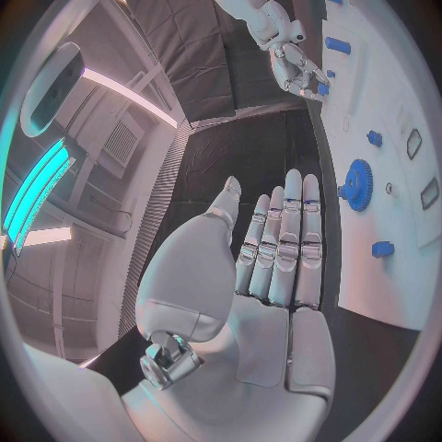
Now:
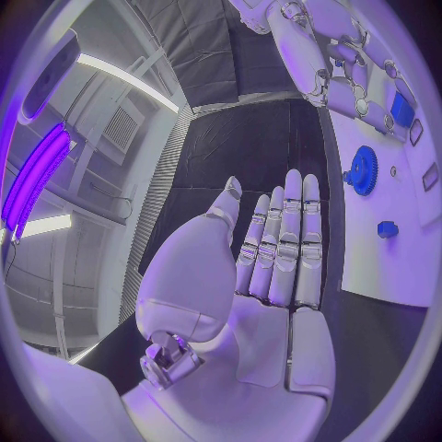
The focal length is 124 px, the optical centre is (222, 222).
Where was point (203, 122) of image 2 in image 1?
[201, 136]
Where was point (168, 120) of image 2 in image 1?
[167, 134]
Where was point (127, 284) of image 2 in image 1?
[127, 297]
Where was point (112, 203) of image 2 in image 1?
[112, 217]
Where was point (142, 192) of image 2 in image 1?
[141, 206]
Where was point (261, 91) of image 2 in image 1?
[258, 104]
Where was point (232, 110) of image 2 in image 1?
[229, 123]
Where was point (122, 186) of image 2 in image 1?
[122, 200]
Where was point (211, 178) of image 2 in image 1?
[209, 192]
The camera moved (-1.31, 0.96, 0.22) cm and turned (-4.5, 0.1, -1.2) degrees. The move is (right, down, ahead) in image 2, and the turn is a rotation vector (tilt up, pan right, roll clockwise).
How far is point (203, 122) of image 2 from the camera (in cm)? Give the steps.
Same point in image 1: (201, 136)
Lens distortion: too large to triangulate
Depth by eye ~ 119.3 cm
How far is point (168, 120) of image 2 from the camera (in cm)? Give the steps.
Same point in image 1: (167, 134)
Lens distortion: too large to triangulate
Depth by eye ~ 170.2 cm
